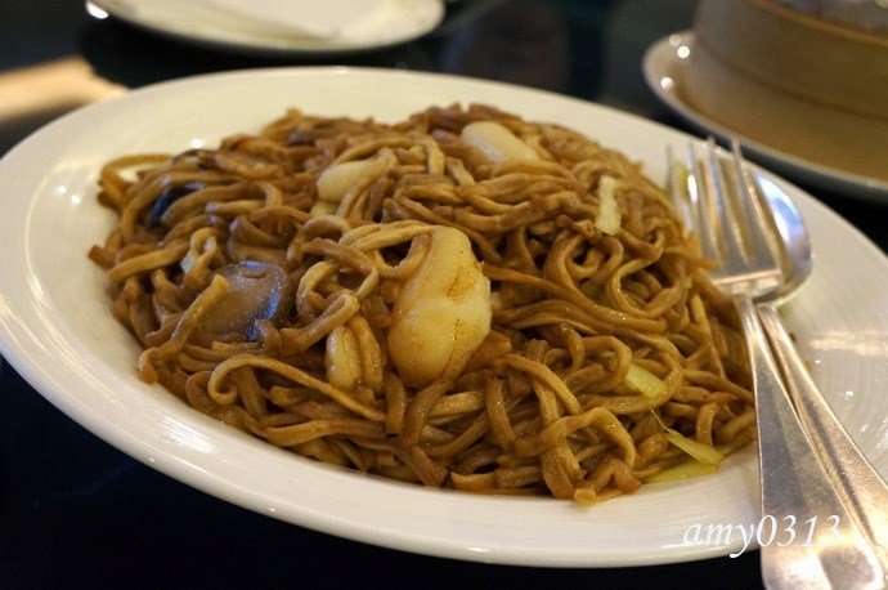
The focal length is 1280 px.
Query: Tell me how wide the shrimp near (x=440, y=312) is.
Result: Something like 1.1 in.
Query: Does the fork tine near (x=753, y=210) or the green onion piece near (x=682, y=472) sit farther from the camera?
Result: The farther one is the fork tine.
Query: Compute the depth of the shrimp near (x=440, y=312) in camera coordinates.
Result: 13.8 in or so.
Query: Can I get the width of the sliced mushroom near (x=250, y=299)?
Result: roughly 0.9 in
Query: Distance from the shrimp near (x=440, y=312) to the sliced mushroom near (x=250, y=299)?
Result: Somewhere around 2.3 in.
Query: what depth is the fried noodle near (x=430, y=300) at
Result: It's 13.9 in away.
